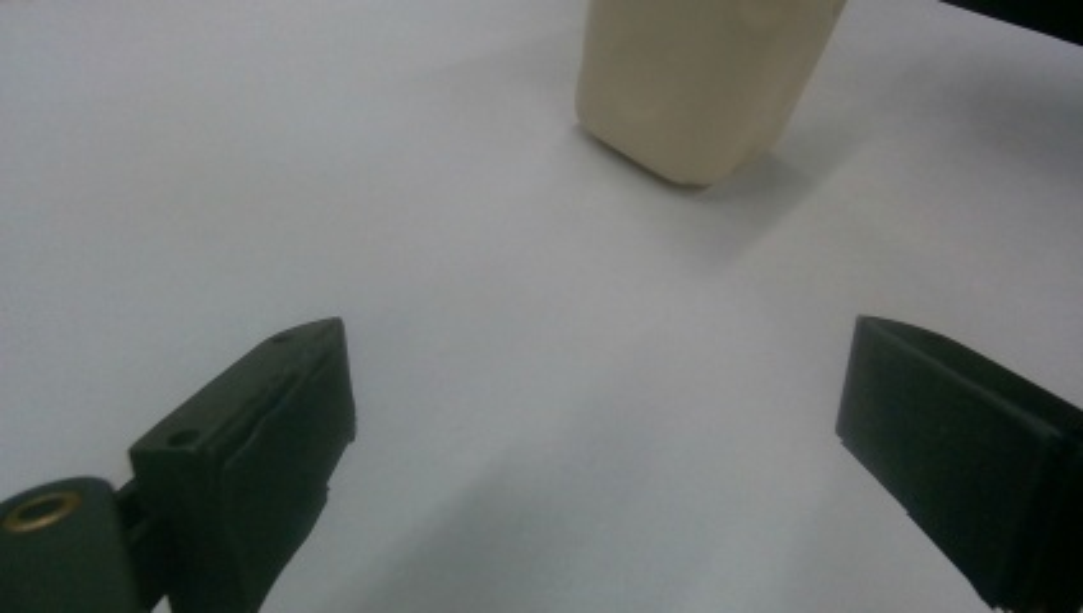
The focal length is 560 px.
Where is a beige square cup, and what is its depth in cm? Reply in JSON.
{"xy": [698, 65], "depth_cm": 19.8}
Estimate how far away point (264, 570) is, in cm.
6.4
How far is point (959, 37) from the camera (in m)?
0.426
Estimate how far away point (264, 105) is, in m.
0.247
